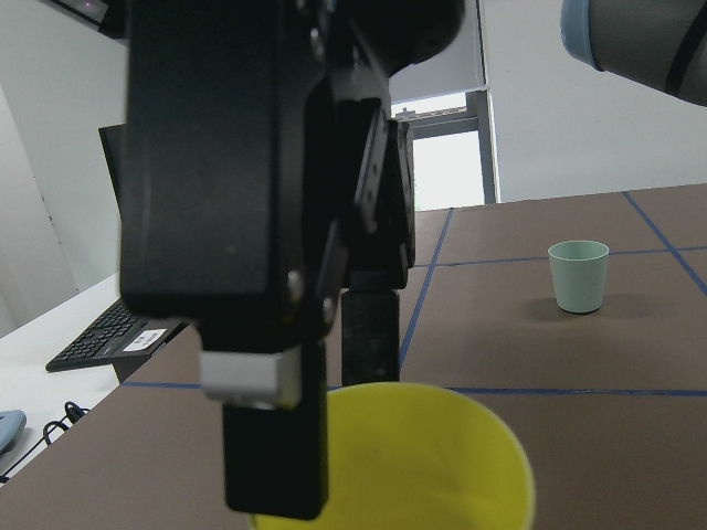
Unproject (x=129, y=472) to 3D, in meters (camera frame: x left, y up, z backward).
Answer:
(0.240, -0.220, -0.549)

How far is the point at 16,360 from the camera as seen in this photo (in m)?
1.12

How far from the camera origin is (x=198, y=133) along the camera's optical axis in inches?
3.61

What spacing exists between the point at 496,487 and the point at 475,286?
0.71m

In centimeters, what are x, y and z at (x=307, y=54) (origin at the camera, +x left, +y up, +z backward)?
(0.9, 4.4, -10.5)

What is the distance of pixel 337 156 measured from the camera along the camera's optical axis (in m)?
0.13

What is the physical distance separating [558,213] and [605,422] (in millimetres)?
705

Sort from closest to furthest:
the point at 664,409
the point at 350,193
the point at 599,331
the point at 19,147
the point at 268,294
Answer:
the point at 268,294, the point at 350,193, the point at 664,409, the point at 599,331, the point at 19,147

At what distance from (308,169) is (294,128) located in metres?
0.01

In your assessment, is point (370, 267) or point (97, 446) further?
point (97, 446)

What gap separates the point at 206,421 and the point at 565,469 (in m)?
0.40

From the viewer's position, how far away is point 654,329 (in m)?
0.63

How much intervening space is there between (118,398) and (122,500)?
0.22 metres

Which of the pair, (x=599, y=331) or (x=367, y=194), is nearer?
(x=367, y=194)

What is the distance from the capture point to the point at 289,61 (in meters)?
0.10

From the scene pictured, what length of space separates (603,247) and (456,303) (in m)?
0.22

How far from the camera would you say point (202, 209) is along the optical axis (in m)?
0.09

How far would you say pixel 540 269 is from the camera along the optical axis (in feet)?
2.81

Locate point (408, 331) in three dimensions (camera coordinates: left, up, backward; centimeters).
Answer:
(-7.8, -9.3, -73.5)

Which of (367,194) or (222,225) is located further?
(367,194)

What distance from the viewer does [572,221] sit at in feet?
3.47

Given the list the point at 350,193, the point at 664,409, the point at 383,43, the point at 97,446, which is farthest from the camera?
the point at 97,446

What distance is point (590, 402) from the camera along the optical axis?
1.736 feet
